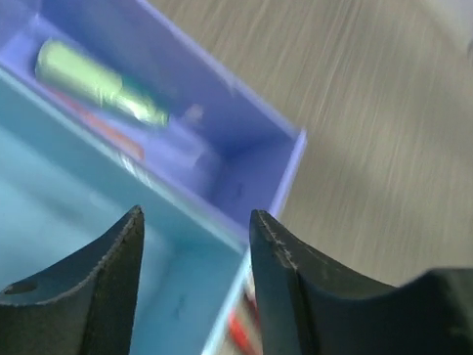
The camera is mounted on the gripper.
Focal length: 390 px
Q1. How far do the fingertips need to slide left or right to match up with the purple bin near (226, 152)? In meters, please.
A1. right by 0.017 meters

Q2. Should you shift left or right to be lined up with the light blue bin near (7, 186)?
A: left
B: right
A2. A

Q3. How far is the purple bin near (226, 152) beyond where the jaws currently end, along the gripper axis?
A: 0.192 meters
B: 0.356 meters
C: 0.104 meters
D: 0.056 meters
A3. C

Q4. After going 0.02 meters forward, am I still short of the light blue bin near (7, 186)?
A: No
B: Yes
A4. B

